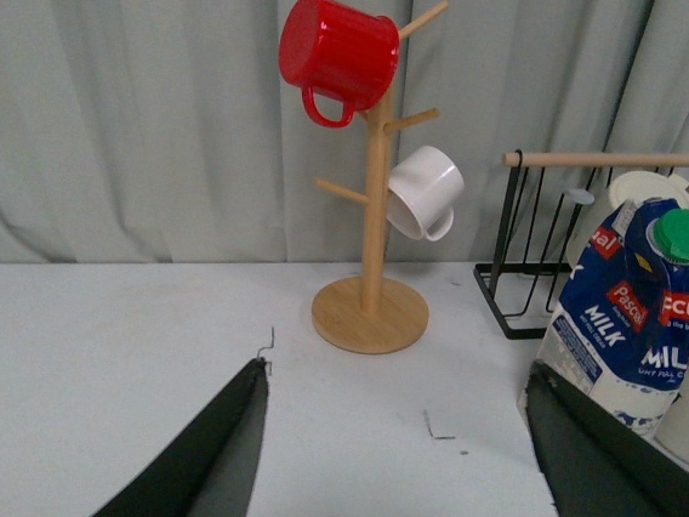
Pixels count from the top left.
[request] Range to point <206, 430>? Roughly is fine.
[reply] Approximately 8 cm
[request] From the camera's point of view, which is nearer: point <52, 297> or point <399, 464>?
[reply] Point <399, 464>
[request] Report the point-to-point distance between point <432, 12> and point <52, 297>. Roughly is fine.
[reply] Approximately 50 cm
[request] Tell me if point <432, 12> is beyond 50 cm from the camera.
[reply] No
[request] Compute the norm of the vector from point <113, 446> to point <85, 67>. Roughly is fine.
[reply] Approximately 34 cm
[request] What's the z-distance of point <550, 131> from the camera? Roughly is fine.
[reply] Approximately 53 cm
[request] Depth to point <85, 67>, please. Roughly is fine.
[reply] Approximately 46 cm
